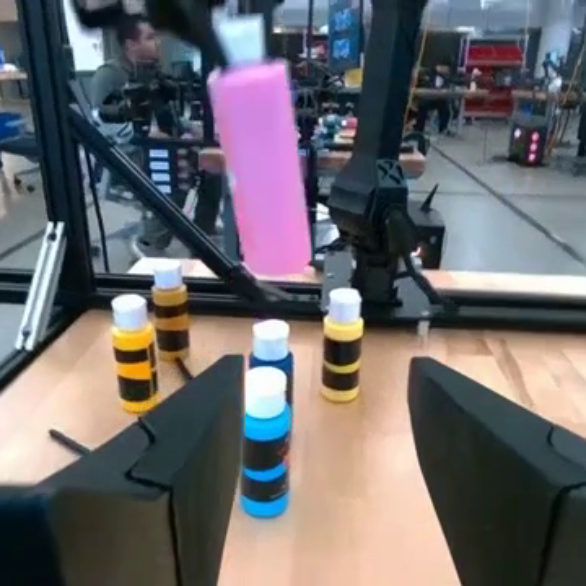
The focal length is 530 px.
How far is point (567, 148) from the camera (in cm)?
534.8
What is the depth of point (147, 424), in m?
0.07
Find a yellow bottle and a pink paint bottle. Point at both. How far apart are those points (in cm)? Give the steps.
Yellow bottle: pixel (344, 324), depth ≈ 44.9 cm
Pink paint bottle: pixel (249, 96), depth ≈ 31.4 cm
Gap in the image plane ≈ 16.1 cm
Depth gap = 44.9 - 31.4 = 13.5 cm
Total distance = √(gap in the image plane² + depth gap²) = √(16.1² + 13.5²) = 21.0 cm
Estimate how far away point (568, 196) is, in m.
4.66
